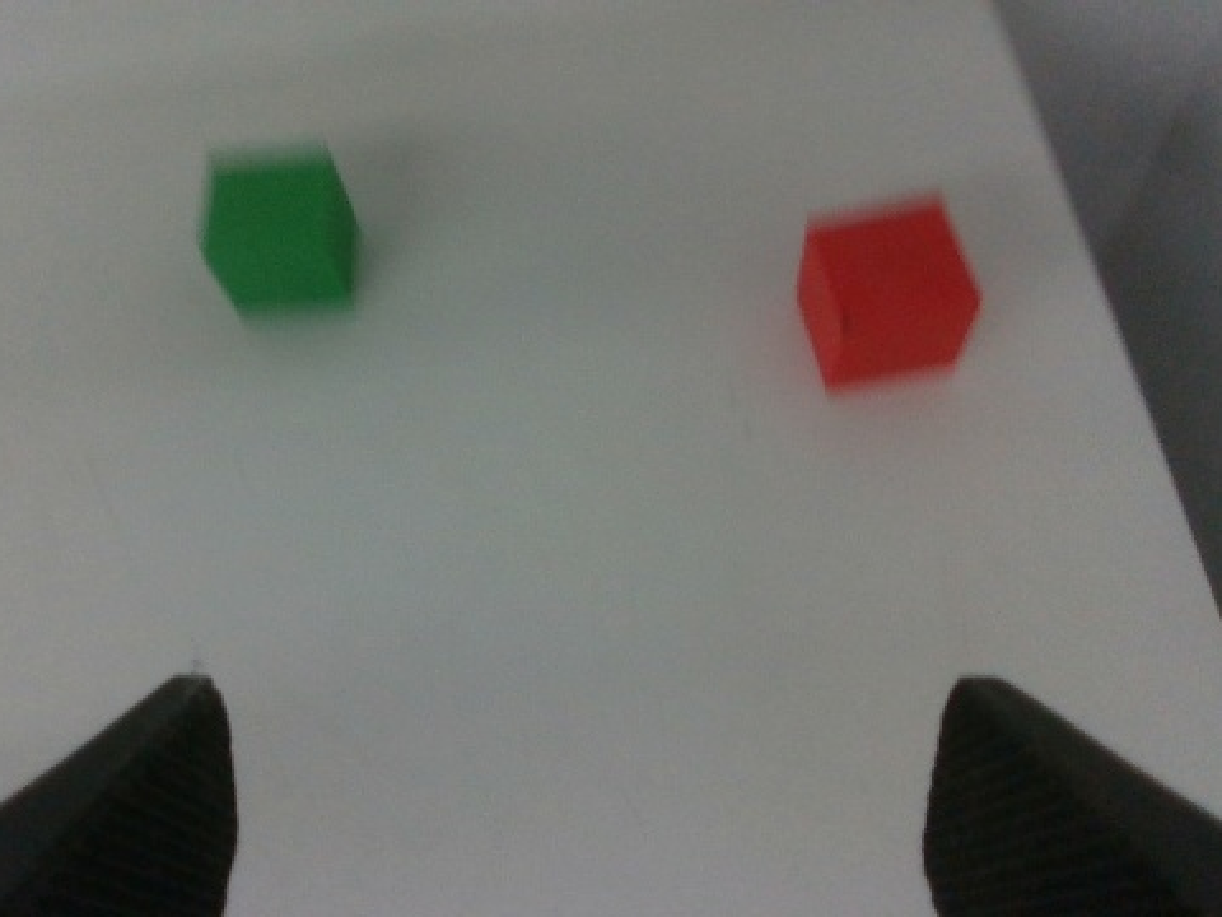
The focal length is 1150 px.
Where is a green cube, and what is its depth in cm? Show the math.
Location: (281, 230)
Opposite edges: (274, 153), (285, 310)
Apparent span = sqrt((285 - 274)^2 + (310 - 153)^2) = 157 px
Actual span ≈ 6.8 cm
Depth = focal length * actual span / apparent span = 1150 * 6.8 / 157 = 49.8 cm
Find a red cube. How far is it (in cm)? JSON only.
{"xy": [887, 291], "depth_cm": 42.8}
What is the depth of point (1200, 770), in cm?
38.0
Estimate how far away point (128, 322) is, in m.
0.53
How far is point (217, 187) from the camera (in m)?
0.50
